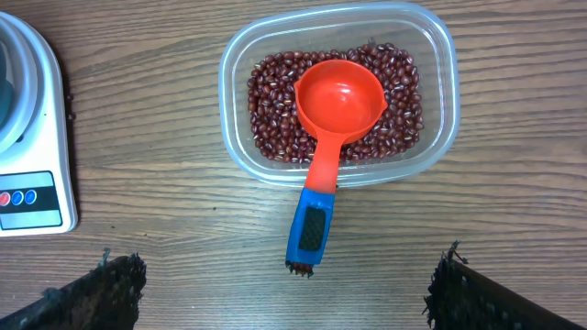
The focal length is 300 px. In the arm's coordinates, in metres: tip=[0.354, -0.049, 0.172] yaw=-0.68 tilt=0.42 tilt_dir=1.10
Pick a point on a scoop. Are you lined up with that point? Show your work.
Scoop: pixel (341, 104)
Spot straight below the gripper: (304, 218)
Error right in the image ≈ 0.026 m
Error up in the image ≈ 0.080 m
Image right, in the arm's axes = (cos(yaw), sin(yaw)) = (cos(-0.68), sin(-0.68)) = (0.778, -0.629)
Image up, in the arm's axes = (-sin(yaw), cos(yaw)) = (0.629, 0.778)
Move = error right * image right + error up * image up = 0.026 * (0.778, -0.629) + 0.080 * (0.629, 0.778) = (0.071, 0.046) m
Target = tip + move = (0.354, -0.049) + (0.071, 0.046) = (0.425, -0.003) m
Distance to move = sqrt(0.071^2 + 0.046^2) = 0.085 m
Lined up (within 0.02 m)? 0.085 >= 0.02, so no
